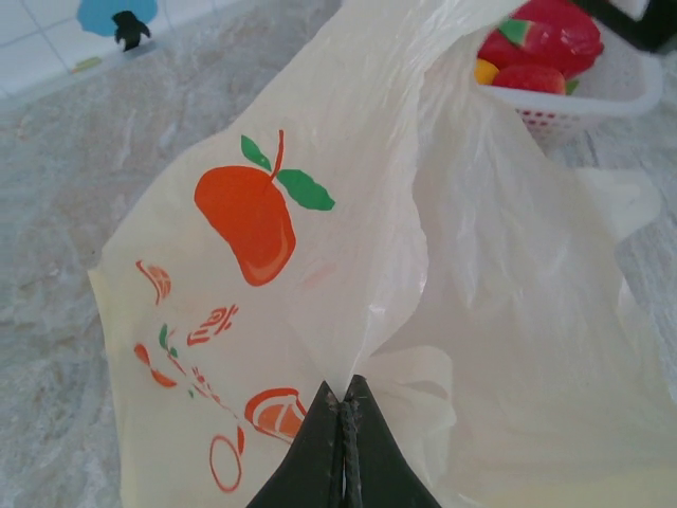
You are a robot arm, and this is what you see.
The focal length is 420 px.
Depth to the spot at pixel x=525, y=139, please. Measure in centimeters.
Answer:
36.1 centimeters.
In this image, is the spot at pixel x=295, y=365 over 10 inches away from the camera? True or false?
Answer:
false
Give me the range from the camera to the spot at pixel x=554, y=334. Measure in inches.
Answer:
12.1 inches, roughly.
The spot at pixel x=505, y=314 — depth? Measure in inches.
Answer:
I'd say 12.2 inches.
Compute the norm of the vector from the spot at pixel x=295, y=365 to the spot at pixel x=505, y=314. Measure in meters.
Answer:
Roughly 0.180 meters in a straight line.
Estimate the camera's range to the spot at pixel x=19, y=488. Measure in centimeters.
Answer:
I'd estimate 30.2 centimeters.
